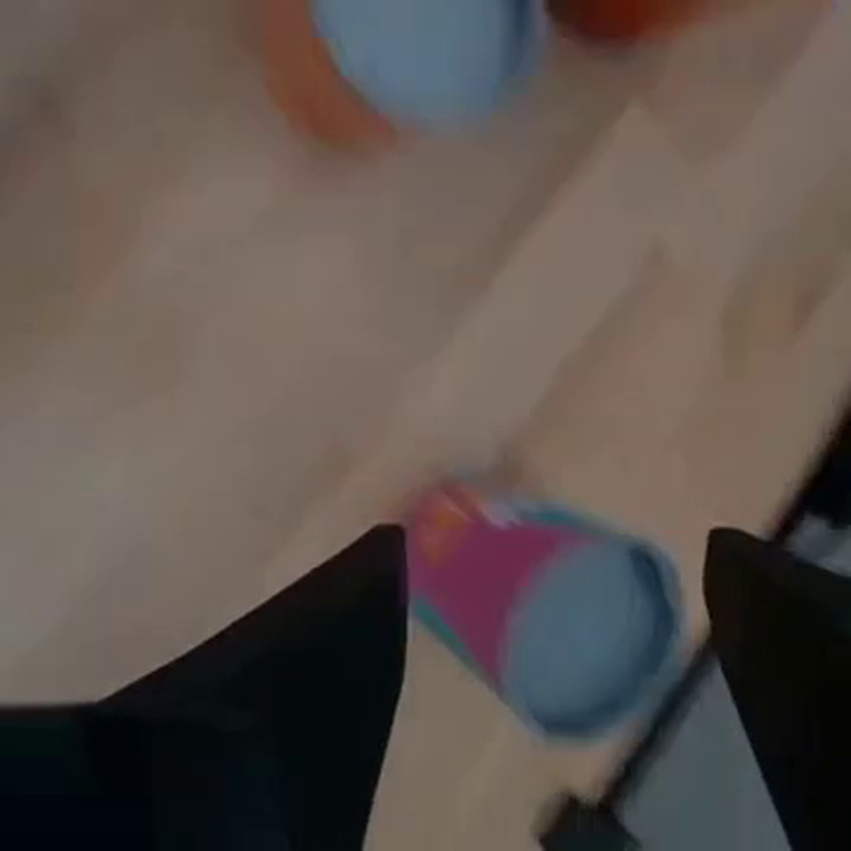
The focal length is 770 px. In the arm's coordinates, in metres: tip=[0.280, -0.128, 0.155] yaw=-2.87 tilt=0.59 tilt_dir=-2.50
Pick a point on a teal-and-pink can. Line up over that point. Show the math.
Teal-and-pink can: at (547, 594)
Where the gripper would land: (265, 430)
Error right in the image ≈ 0.054 m
Error up in the image ≈ -0.040 m
Image right, in the arm's axes = (cos(yaw), sin(yaw)) = (cos(-2.87), sin(-2.87)) = (-0.963, -0.268)
Image up, in the arm's axes = (-sin(yaw), cos(yaw)) = (0.268, -0.963)
Move = error right * image right + error up * image up = 0.054 * (-0.963, -0.268) + (-0.040) * (0.268, -0.963) = (-0.063, 0.024) m
New position = tip + move = (0.280, -0.128) + (-0.063, 0.024) = (0.217, -0.104) m
Length of the move = sqrt((-0.063)^2 + 0.024^2) = 0.067 m
Lined up before moving (within 0.02 m)? 0.067 >= 0.02, so no
